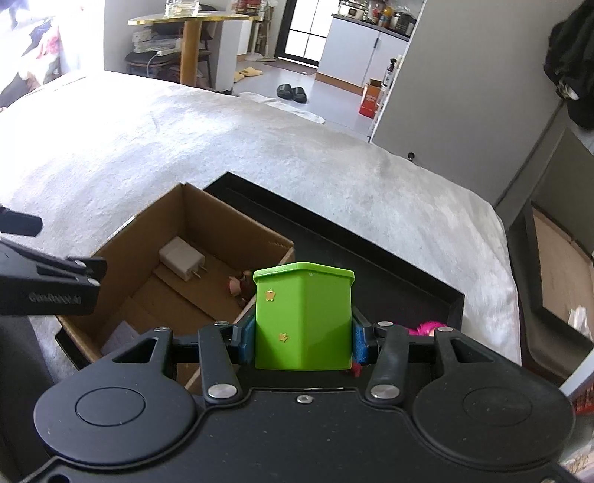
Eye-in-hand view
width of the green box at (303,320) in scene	4 centimetres.
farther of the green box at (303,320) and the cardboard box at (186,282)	The cardboard box.
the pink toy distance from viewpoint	29 centimetres.
